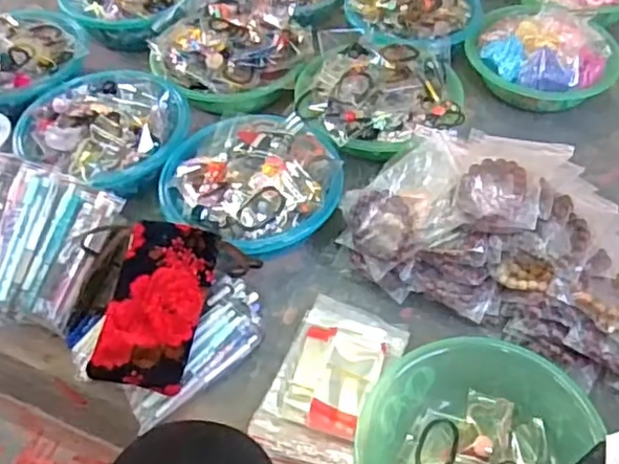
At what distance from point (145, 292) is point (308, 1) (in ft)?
2.06

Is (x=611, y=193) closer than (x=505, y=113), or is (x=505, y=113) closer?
(x=611, y=193)

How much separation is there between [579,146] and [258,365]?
580 mm

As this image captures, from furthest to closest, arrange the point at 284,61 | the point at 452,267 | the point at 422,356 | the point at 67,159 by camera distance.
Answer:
the point at 284,61
the point at 67,159
the point at 452,267
the point at 422,356

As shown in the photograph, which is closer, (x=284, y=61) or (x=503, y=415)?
(x=503, y=415)

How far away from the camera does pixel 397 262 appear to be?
2.508ft

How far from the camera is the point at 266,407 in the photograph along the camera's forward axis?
0.71 m

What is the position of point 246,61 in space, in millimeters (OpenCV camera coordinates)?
(-91, -252, 967)

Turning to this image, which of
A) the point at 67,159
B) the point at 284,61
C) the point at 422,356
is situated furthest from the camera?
the point at 284,61

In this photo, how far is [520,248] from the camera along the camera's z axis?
0.71 m

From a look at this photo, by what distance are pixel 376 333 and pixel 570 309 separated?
0.714 feet

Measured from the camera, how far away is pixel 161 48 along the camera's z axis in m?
0.99

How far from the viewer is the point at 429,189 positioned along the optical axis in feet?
2.51

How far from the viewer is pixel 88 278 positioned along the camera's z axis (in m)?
0.77

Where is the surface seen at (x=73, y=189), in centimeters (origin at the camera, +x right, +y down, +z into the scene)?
(-27.4, -5.1, 79.3)

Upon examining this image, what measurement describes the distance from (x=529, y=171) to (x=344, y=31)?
440mm

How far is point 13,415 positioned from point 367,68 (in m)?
0.68

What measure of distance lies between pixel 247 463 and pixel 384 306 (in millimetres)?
401

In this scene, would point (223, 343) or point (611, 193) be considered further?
point (611, 193)

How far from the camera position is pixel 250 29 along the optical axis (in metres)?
0.98

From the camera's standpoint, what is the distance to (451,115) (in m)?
0.90

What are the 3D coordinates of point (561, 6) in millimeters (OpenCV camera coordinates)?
(423, -378, 1052)

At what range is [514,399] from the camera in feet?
2.29
